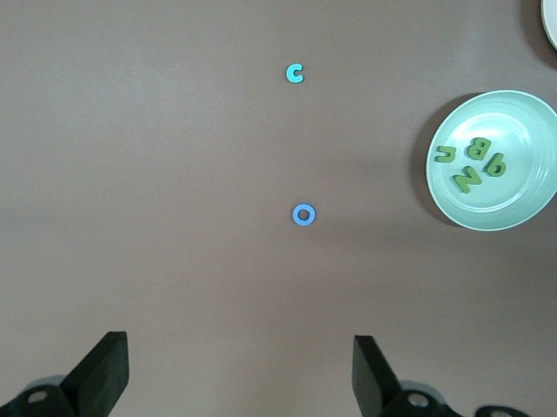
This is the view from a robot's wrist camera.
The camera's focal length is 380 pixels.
1. how much further forward from the fingertips to the blue plus at 296,78
Use centimetres. Tell me briefly.
Around 38.8 cm to go.
2. Horizontal and vertical move so the jaws point at the blue plus at 296,78 in centimetres? Tell me briefly.
That's 5.3 cm right and 21.0 cm up.
